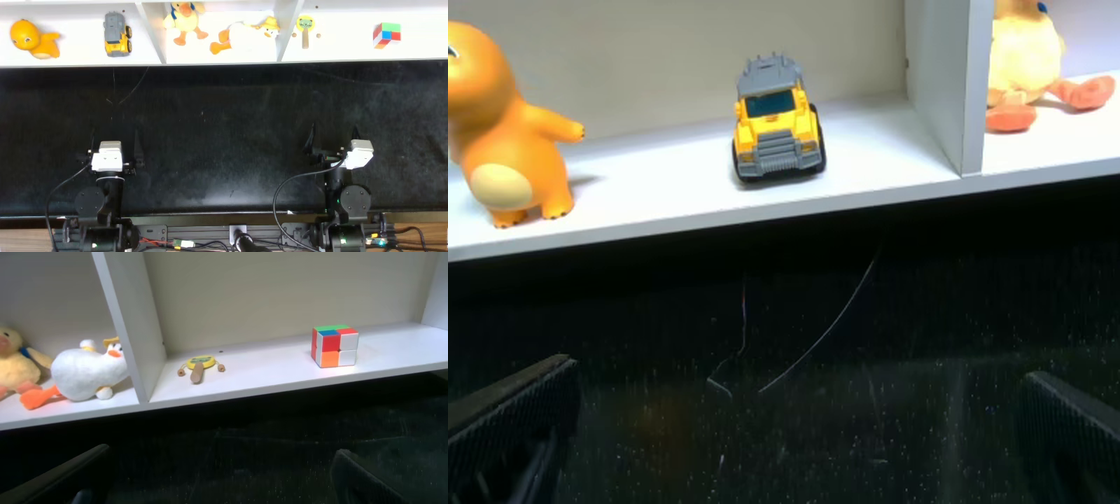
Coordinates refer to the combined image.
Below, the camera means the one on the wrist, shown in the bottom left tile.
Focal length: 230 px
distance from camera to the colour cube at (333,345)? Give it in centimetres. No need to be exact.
roughly 32 centimetres
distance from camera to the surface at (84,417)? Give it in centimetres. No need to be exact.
roughly 31 centimetres
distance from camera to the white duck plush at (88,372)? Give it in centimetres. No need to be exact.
roughly 30 centimetres
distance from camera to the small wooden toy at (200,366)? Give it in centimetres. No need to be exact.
roughly 37 centimetres
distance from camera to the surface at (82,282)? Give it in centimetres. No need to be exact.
roughly 37 centimetres
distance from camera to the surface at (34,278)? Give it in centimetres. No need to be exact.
roughly 36 centimetres
